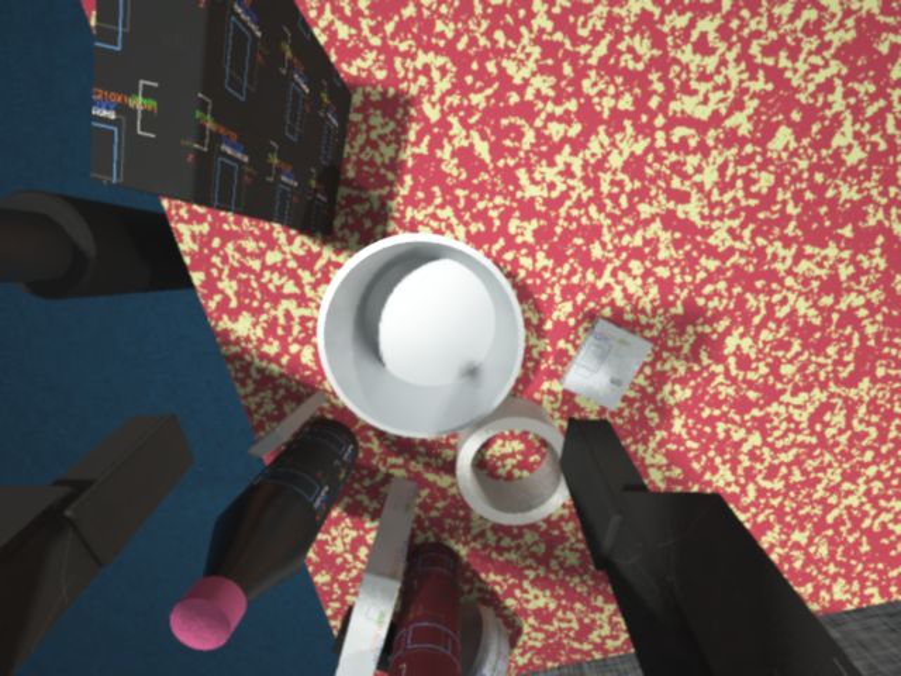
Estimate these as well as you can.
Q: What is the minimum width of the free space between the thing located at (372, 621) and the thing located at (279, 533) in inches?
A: 1.5 inches
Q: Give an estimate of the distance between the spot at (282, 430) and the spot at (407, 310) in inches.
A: 5.4 inches
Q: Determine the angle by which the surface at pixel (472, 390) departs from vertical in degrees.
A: 7 degrees
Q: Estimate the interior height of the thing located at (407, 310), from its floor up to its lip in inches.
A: 3.1 inches
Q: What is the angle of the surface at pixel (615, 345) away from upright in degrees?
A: 90 degrees
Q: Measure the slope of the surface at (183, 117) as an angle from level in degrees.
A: 0 degrees
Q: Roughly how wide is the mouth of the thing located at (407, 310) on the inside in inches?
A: 5.2 inches
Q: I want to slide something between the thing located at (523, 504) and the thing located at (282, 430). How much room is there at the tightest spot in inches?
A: 5.0 inches
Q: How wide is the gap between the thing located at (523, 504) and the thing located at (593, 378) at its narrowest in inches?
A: 1.1 inches
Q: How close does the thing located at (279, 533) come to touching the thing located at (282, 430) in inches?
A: 0.3 inches
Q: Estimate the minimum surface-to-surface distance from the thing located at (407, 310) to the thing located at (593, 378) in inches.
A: 2.6 inches
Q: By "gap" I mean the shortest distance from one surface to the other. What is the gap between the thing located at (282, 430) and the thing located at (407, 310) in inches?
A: 2.0 inches
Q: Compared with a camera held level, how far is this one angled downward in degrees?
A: 79 degrees
